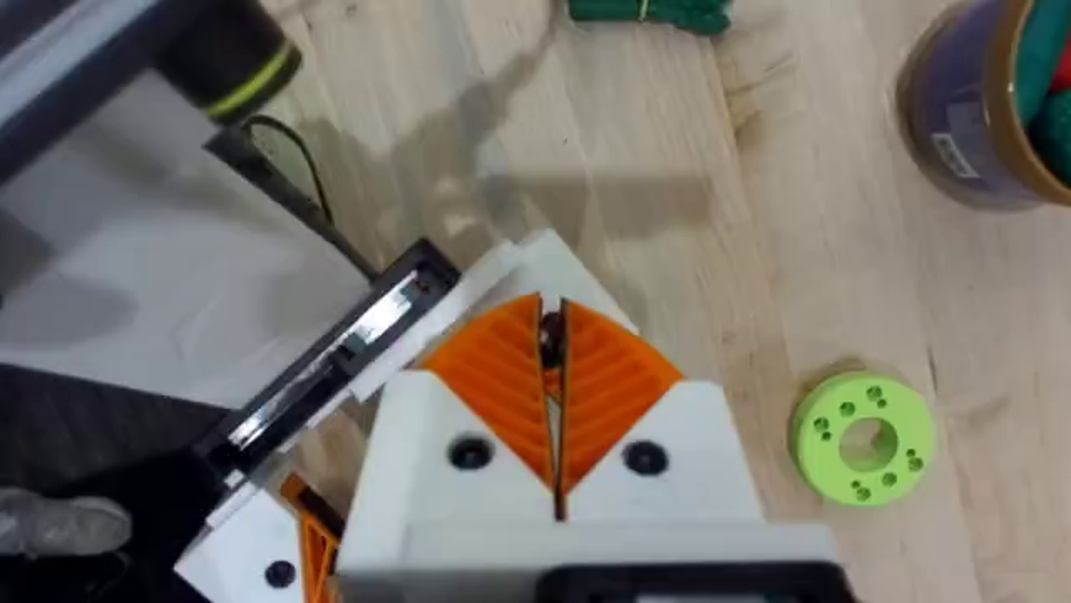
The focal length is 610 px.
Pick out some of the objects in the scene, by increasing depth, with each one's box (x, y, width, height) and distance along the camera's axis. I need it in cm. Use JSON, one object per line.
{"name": "dark green object", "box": [1014, 0, 57, 126], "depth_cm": 29.8}
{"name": "green plastic ring", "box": [790, 372, 144, 134], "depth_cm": 38.4}

